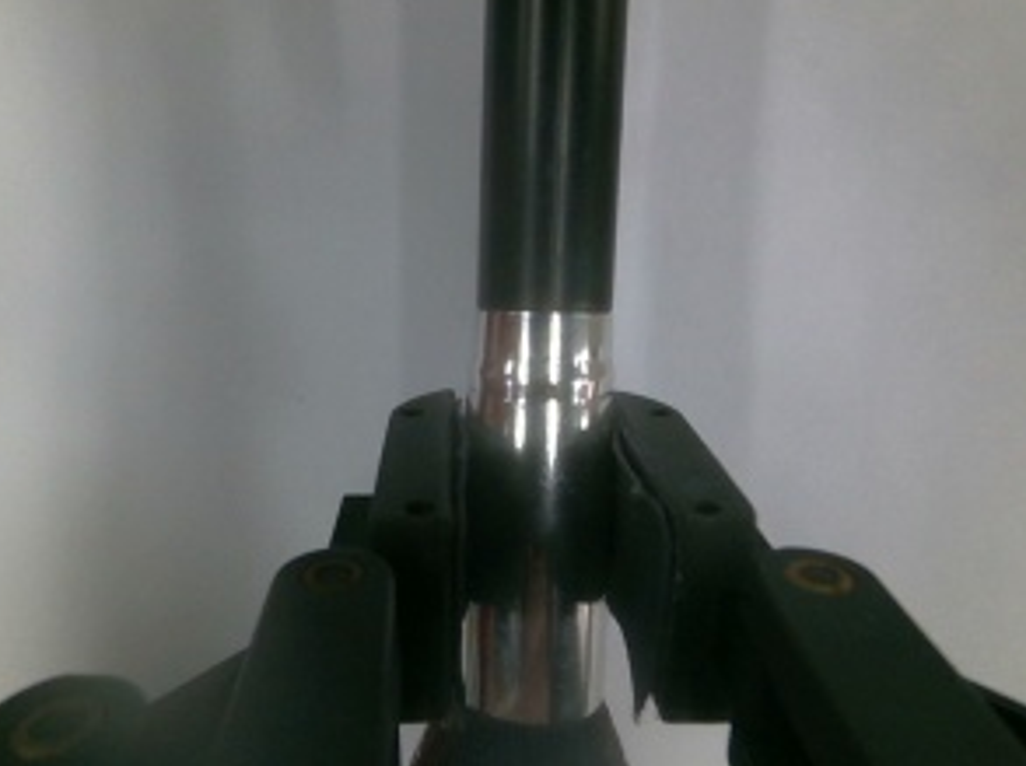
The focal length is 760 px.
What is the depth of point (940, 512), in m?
0.148
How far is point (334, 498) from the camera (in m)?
0.149
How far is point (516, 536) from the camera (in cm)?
7.9
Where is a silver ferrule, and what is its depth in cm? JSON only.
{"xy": [537, 400], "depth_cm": 7.6}
